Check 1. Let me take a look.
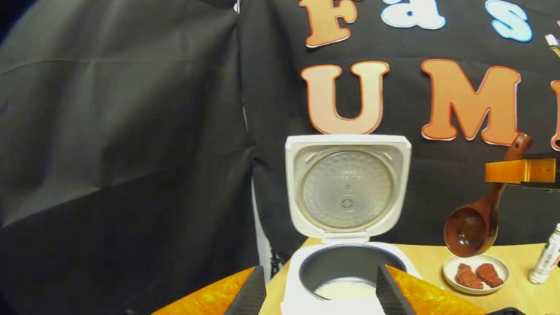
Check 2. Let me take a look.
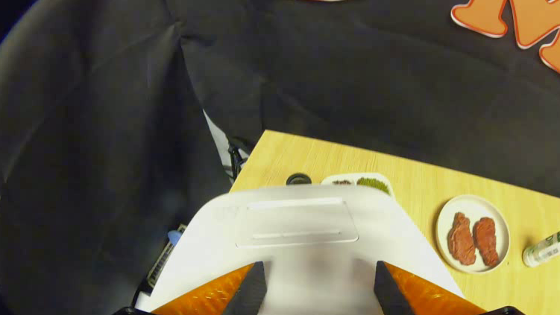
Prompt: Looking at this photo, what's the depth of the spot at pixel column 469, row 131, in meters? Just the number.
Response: 0.450

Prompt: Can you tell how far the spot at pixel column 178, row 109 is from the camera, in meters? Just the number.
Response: 0.752

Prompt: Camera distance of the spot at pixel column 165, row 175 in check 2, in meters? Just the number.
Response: 0.771

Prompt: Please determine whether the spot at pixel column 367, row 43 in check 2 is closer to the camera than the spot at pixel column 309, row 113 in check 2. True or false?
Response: True

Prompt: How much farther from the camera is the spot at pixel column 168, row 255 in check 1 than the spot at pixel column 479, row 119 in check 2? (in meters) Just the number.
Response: 0.254

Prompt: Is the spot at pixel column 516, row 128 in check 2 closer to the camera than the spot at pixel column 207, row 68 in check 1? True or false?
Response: True

